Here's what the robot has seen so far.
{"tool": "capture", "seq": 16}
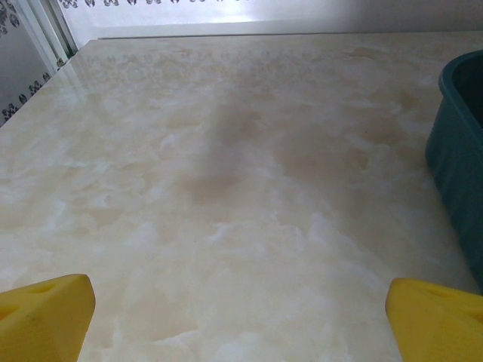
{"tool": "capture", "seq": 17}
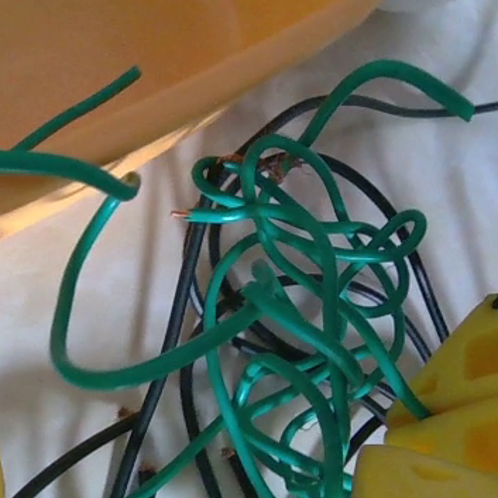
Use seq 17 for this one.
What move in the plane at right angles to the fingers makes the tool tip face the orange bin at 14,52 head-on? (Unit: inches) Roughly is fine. 2 inches left, 2 inches up
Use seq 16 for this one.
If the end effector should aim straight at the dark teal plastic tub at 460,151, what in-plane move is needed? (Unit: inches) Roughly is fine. 5 inches right, 1 inch up
